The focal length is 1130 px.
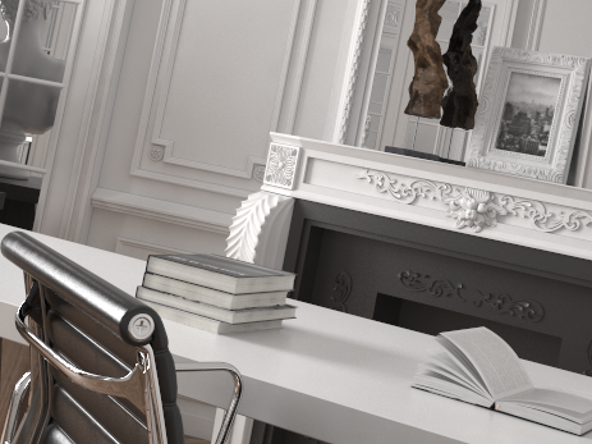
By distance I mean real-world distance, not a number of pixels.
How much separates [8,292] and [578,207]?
1.89 m

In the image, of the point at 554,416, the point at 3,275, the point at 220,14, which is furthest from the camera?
the point at 220,14

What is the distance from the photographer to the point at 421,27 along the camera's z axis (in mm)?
3737

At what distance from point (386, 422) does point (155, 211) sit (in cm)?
272

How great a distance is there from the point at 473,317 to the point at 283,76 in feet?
3.67

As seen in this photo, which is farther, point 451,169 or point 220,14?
point 220,14

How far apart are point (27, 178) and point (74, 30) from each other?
599mm

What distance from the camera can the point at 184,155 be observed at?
14.1 ft

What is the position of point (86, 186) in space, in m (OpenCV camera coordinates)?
(-0.79, -0.14, 4.27)

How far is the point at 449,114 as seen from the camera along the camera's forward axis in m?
3.93

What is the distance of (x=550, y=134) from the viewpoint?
3727 mm

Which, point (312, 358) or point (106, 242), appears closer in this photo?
point (312, 358)

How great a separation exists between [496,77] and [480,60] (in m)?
0.10

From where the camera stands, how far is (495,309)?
3.58 metres

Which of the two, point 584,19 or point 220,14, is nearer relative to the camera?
point 584,19

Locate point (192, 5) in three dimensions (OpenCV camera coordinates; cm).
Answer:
(-40, -83, 426)

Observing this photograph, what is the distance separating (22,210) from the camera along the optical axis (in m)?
4.35

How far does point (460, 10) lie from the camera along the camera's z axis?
3916 mm

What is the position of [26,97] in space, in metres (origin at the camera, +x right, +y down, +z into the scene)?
(-1.05, -0.48, 4.33)

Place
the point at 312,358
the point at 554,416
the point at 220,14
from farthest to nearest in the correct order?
the point at 220,14, the point at 312,358, the point at 554,416

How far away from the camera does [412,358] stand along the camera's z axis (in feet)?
7.16

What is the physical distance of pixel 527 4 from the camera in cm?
382

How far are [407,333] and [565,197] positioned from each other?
1.07 meters
